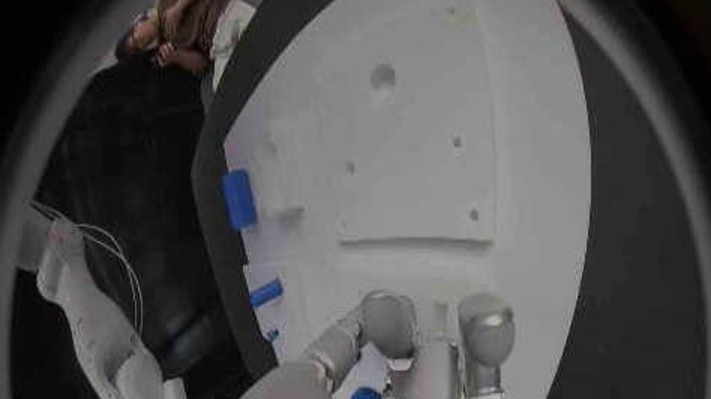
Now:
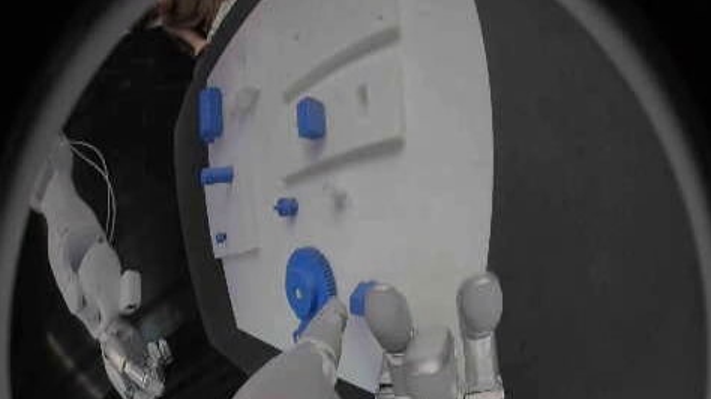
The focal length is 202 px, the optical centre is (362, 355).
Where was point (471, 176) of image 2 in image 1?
out of view
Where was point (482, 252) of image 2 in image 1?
out of view
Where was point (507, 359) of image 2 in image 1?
out of view
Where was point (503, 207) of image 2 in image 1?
out of view
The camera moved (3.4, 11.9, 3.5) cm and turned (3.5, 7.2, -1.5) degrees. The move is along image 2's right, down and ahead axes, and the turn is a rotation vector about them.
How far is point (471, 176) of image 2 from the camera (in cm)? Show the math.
In image 1: out of view, so can't triangulate
Depth by eye ≈ 8.7 cm
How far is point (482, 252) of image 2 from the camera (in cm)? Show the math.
In image 1: out of view, so can't triangulate
Depth by eye ≈ 10.1 cm
